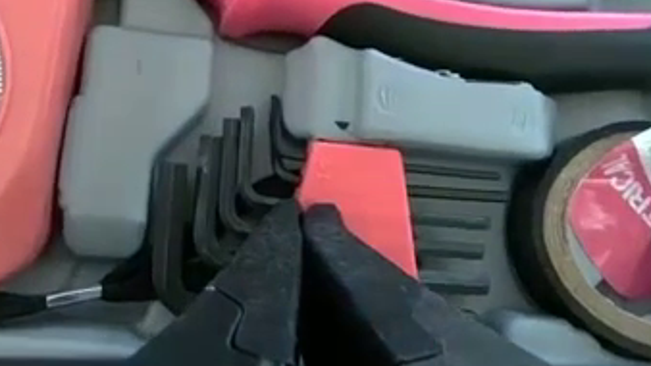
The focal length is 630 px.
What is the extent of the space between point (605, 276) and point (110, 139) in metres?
0.098

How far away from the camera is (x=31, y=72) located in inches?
3.86

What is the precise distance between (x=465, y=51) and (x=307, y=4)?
33mm

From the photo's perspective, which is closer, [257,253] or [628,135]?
[257,253]

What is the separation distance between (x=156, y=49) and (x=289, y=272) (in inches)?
2.13

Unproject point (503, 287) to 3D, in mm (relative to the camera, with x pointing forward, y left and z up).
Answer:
(131, -34, -20)

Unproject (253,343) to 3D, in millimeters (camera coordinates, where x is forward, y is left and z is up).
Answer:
(63, 7, -16)

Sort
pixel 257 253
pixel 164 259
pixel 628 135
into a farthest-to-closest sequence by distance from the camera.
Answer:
1. pixel 628 135
2. pixel 164 259
3. pixel 257 253

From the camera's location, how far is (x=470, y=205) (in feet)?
0.426

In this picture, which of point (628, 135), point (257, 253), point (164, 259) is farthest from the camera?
point (628, 135)

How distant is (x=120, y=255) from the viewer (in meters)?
0.109

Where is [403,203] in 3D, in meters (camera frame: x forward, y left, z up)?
(0.115, -0.013, -0.003)

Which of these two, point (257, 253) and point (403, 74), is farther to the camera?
point (403, 74)

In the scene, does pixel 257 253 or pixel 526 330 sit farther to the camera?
pixel 526 330

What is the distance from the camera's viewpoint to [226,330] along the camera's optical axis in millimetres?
65

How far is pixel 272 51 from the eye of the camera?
4.92 inches

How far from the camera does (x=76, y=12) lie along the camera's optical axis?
10.4 cm

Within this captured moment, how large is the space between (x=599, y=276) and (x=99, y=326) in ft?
0.312

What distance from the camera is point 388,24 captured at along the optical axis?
0.407 feet

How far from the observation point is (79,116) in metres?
0.105

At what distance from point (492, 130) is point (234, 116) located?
0.162ft

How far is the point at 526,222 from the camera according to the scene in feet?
0.424
